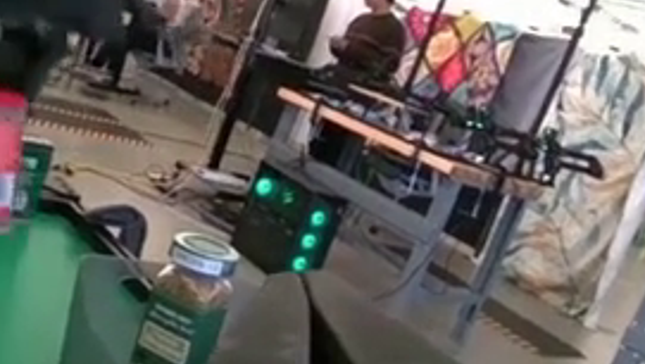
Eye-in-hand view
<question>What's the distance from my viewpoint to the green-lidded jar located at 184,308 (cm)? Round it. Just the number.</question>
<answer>49</answer>
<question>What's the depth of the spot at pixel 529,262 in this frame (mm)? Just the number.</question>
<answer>5006</answer>
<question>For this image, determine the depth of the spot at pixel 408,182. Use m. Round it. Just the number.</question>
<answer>3.84</answer>
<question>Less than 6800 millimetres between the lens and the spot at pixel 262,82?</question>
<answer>yes</answer>
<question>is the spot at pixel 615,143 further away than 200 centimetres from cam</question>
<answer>yes</answer>
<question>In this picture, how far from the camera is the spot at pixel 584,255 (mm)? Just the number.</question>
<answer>4848</answer>
